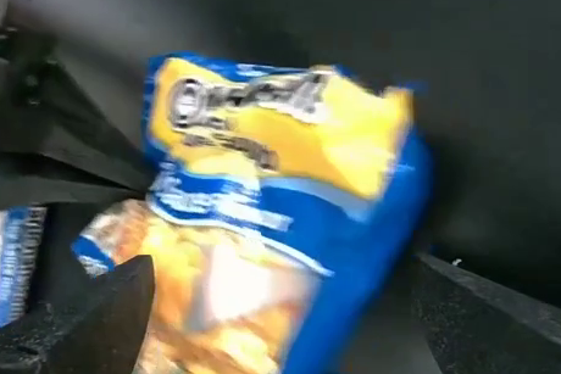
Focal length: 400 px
Based on the wrist camera, what up or down move of the end effector aligns it with the packet near <272, 221>? Roughly is fine. Answer in a sentence.
In gripper coordinates, the vertical delta from the gripper's pointing axis to the packet near <272, 221> is 1 cm up.
Would a 3.6 cm advance of the TCP along its approach vector fall short of the packet near <272, 221>?
No
